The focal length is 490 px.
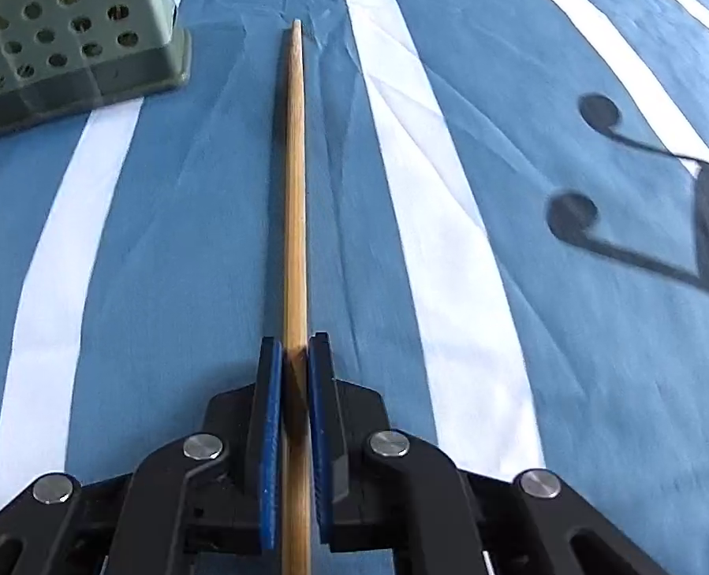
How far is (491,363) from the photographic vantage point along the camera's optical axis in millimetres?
133

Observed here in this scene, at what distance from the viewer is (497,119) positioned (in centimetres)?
18.6

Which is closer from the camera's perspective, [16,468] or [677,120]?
[16,468]

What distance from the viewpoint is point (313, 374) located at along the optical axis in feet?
0.352

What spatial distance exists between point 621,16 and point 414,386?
0.272 meters

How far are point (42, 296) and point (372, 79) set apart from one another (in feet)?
0.529

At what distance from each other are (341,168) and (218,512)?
13.2 centimetres

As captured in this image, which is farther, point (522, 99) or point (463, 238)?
point (522, 99)

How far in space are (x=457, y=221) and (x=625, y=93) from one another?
0.128 m

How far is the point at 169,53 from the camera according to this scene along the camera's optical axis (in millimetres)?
190

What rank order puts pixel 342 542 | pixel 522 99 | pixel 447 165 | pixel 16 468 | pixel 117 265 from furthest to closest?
1. pixel 522 99
2. pixel 447 165
3. pixel 117 265
4. pixel 16 468
5. pixel 342 542

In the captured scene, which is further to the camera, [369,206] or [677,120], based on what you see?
[677,120]

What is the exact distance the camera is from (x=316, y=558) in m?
0.108

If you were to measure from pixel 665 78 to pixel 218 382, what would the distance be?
259mm

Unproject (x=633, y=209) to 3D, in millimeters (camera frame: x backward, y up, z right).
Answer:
(-160, 26, 106)

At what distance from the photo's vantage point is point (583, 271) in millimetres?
147

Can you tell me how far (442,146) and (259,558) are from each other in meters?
0.151

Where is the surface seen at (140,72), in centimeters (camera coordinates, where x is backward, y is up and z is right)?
(-19.2, 9.8, -9.7)

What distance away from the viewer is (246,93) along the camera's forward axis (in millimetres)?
198

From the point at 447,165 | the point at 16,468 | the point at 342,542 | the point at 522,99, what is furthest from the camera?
the point at 522,99

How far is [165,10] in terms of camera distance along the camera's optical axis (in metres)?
0.178

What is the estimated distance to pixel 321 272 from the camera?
150mm

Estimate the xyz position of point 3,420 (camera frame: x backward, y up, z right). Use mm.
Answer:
(-122, -46, -109)
